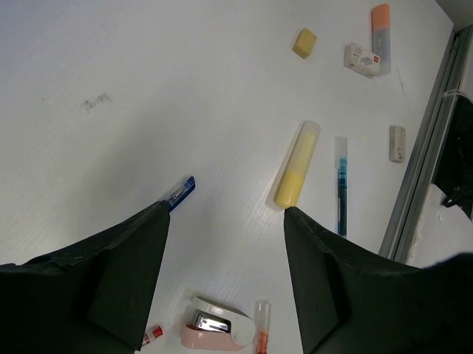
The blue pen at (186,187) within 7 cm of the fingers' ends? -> no
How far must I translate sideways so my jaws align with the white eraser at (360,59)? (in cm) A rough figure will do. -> right by 18 cm
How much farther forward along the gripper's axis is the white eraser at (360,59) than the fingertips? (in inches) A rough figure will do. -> 12 in
